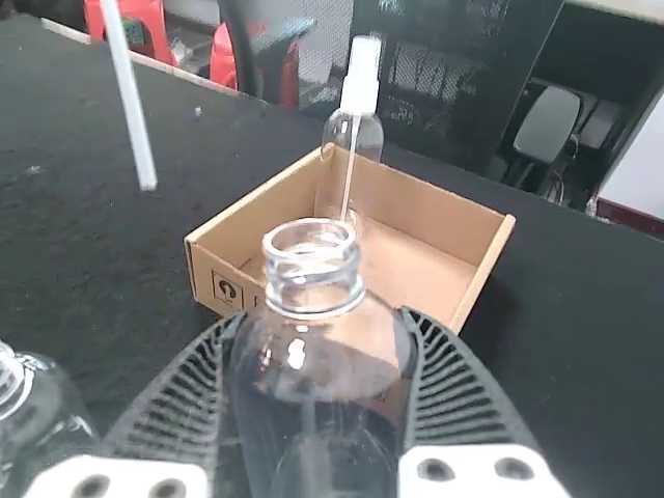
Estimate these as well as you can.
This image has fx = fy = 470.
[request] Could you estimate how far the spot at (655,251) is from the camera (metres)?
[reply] Around 0.391 m
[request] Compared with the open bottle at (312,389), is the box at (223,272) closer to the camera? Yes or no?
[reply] No
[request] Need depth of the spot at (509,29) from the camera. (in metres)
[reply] Around 0.521 m
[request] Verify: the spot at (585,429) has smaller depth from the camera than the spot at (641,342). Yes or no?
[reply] Yes
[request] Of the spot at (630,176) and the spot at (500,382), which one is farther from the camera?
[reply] The spot at (630,176)
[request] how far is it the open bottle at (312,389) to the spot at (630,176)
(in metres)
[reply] Around 1.578 m
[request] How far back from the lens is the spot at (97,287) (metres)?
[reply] Around 0.310 m
